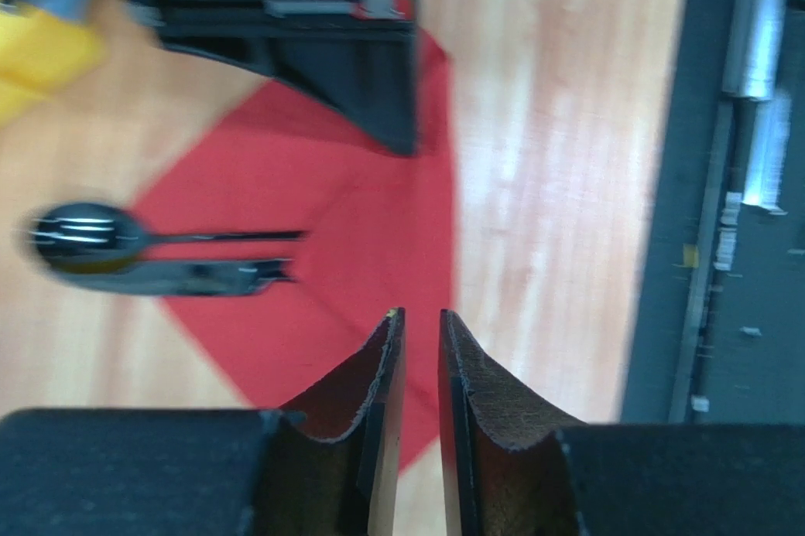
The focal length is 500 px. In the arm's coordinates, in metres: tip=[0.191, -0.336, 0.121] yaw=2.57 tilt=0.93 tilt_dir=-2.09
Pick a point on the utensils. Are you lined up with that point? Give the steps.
Utensils: pixel (201, 278)
Going straight down, the gripper lands at: (439, 310)
Error right in the picture ≈ -0.123 m
Error up in the picture ≈ 0.016 m
Picture right, in the arm's axes = (cos(yaw), sin(yaw)) = (cos(2.57), sin(2.57)) = (-0.841, 0.541)
Picture up, in the arm's axes = (-sin(yaw), cos(yaw)) = (-0.541, -0.841)
Move = error right × picture right + error up × picture up = -0.123 × (-0.841, 0.541) + 0.016 × (-0.541, -0.841) = (0.095, -0.080) m
New position = tip + move = (0.191, -0.336) + (0.095, -0.080) = (0.286, -0.416) m
Distance to move = √(0.095² + (-0.080)²) = 0.124 m
Lined up (within 0.02 m)? 0.124 ≥ 0.02, so no
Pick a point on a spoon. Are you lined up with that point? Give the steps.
Spoon: pixel (85, 237)
Going straight down, the gripper lands at: (439, 310)
Error right in the picture ≈ -0.174 m
Error up in the picture ≈ 0.036 m
Picture right, in the arm's axes = (cos(yaw), sin(yaw)) = (cos(2.57), sin(2.57)) = (-0.841, 0.541)
Picture up, in the arm's axes = (-sin(yaw), cos(yaw)) = (-0.541, -0.841)
Move = error right × picture right + error up × picture up = -0.174 × (-0.841, 0.541) + 0.036 × (-0.541, -0.841) = (0.127, -0.124) m
New position = tip + move = (0.191, -0.336) + (0.127, -0.124) = (0.318, -0.460) m
Distance to move = √(0.127² + (-0.124)²) = 0.177 m
Lined up (within 0.02 m)? 0.177 ≥ 0.02, so no
